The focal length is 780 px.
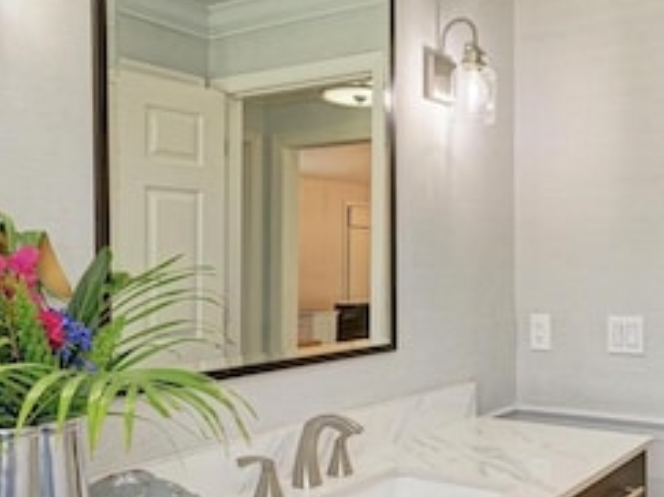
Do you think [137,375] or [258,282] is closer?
[137,375]

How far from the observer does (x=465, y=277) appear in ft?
7.32

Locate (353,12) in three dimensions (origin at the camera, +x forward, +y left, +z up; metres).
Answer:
(1.90, -0.07, 0.57)

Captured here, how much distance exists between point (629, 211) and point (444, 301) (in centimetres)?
62

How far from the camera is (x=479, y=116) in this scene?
7.04 feet

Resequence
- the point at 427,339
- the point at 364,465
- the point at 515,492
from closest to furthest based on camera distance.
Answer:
the point at 515,492 → the point at 364,465 → the point at 427,339

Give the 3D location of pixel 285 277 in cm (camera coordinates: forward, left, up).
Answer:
(173, 9, -6)

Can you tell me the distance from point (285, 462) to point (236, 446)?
0.13 metres

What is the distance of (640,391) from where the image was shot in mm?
2165

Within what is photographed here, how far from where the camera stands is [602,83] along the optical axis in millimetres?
2269

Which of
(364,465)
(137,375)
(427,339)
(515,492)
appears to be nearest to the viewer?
(137,375)

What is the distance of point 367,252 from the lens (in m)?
1.91

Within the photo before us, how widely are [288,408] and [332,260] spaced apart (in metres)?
0.35

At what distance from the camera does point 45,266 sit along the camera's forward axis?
1124mm

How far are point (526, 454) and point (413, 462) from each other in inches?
10.2

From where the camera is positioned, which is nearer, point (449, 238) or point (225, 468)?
point (225, 468)

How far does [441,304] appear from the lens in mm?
2133

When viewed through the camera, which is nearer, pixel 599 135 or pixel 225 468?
pixel 225 468

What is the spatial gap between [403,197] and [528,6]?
896mm

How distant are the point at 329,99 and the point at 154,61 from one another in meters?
0.47

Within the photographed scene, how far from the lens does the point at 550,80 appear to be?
7.82 feet

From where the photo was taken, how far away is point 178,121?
1.54 metres

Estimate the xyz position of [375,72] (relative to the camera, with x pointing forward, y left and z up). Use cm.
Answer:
(195, -12, 43)
